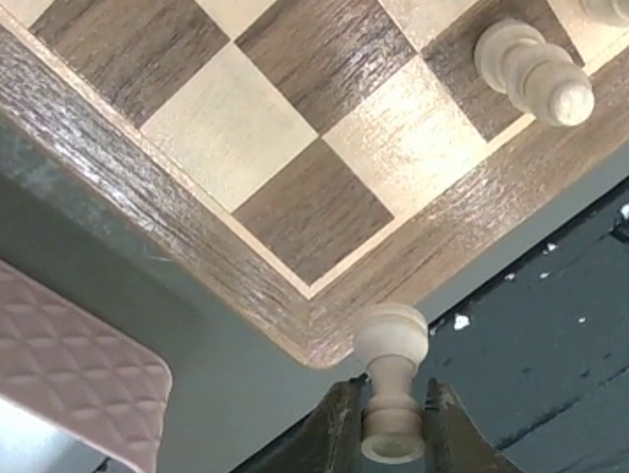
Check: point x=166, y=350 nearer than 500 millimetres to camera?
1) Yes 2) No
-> 1
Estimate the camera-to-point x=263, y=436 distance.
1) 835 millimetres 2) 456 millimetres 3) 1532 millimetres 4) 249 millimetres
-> 4
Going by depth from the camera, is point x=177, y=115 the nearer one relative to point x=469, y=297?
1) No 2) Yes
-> 2
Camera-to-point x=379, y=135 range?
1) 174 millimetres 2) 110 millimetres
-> 1
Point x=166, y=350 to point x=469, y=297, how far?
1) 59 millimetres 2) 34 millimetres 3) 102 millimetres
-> 3
